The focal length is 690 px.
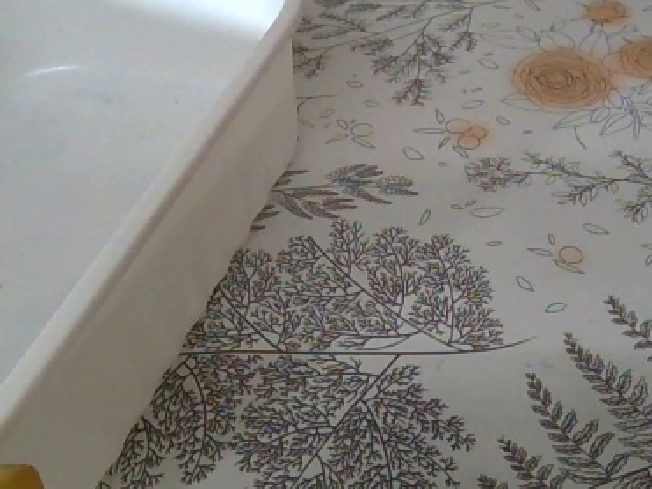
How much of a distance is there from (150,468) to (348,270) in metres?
0.082

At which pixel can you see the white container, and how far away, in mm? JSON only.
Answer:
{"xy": [25, 166], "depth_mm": 264}

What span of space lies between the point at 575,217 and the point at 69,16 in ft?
0.629

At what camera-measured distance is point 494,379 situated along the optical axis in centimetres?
19.0

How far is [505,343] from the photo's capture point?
19.7cm

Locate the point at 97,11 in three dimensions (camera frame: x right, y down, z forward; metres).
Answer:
(-0.080, -0.082, 0.248)

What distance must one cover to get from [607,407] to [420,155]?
0.113 meters

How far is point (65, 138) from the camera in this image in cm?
27.0

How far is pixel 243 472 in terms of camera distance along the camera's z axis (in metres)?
0.182

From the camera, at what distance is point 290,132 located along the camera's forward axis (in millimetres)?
240

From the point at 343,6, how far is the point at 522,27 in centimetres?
8.5

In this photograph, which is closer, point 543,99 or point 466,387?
point 466,387

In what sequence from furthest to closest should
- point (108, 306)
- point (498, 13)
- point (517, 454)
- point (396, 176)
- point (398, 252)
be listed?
1. point (498, 13)
2. point (396, 176)
3. point (398, 252)
4. point (517, 454)
5. point (108, 306)

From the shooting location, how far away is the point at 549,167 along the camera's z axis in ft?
0.789

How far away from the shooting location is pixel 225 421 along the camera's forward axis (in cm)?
19.2

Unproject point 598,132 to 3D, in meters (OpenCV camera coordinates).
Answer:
(0.102, -0.042, 0.249)

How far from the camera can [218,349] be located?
0.682 feet

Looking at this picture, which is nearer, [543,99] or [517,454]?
[517,454]
